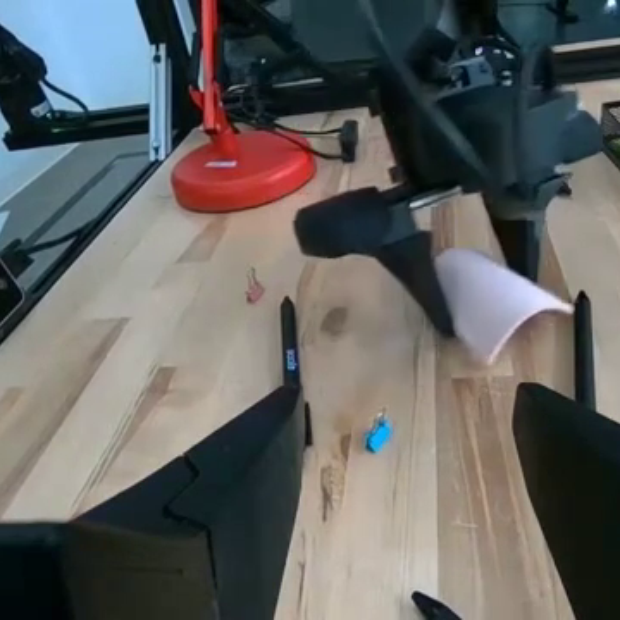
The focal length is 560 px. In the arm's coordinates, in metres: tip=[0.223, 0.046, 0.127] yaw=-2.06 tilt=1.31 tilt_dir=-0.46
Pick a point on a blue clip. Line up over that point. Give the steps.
Blue clip: pixel (378, 433)
Spot straight below the gripper: below the image
Offset right in the image ≈ -0.026 m
Offset up in the image ≈ 0.121 m
Image right, in the arm's axes = (cos(yaw), sin(yaw)) = (cos(-2.06), sin(-2.06)) = (-0.470, -0.883)
Image up, in the arm's axes = (-sin(yaw), cos(yaw)) = (0.883, -0.470)
Move = offset right × image right + offset up × image up = -0.026 × (-0.470, -0.883) + 0.121 × (0.883, -0.470) = (0.119, -0.034) m
Target = tip + move = (0.223, 0.046) + (0.119, -0.034) = (0.342, 0.012) m
Distance to move = √(0.119² + (-0.034)²) = 0.124 m
Lined up before the move (within 0.02 m)? 0.124 ≥ 0.02, so no
